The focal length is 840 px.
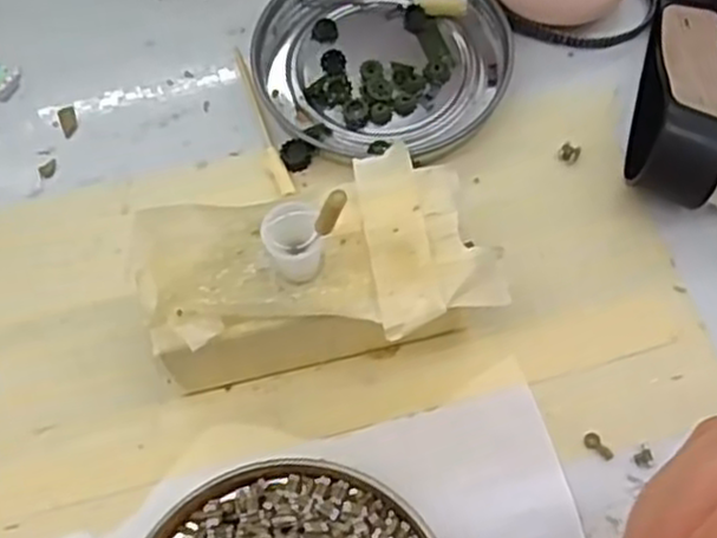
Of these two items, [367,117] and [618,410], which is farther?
[367,117]

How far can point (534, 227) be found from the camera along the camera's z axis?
240 mm

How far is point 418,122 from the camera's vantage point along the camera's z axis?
0.846 ft

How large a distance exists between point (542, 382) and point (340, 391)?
0.054 m

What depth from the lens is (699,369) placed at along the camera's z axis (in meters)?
0.220

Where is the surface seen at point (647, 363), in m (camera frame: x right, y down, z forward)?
(0.077, 0.025, 0.222)

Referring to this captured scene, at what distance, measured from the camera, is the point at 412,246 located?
7.99 inches

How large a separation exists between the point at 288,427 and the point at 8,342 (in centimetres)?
8.2

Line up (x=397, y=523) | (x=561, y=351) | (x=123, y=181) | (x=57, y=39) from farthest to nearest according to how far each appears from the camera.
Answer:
1. (x=57, y=39)
2. (x=123, y=181)
3. (x=561, y=351)
4. (x=397, y=523)

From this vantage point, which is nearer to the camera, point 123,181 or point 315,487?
point 315,487

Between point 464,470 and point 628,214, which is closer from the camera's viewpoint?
point 464,470

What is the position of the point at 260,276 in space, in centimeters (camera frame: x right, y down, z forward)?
(-2.3, 0.2, 20.2)

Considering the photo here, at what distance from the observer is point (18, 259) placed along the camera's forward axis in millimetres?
245

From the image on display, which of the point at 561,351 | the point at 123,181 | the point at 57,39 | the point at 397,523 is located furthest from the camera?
the point at 57,39

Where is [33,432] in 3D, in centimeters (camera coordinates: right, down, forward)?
(-8.5, 4.3, 22.4)

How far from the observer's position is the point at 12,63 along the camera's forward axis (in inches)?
10.96

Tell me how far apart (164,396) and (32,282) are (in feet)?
0.174

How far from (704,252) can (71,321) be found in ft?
0.585

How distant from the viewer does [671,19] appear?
26.0 cm

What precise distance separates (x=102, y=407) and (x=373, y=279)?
8.3 centimetres

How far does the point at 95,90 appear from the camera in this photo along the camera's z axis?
27.1cm

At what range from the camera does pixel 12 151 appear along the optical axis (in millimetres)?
262

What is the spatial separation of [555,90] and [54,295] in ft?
0.530
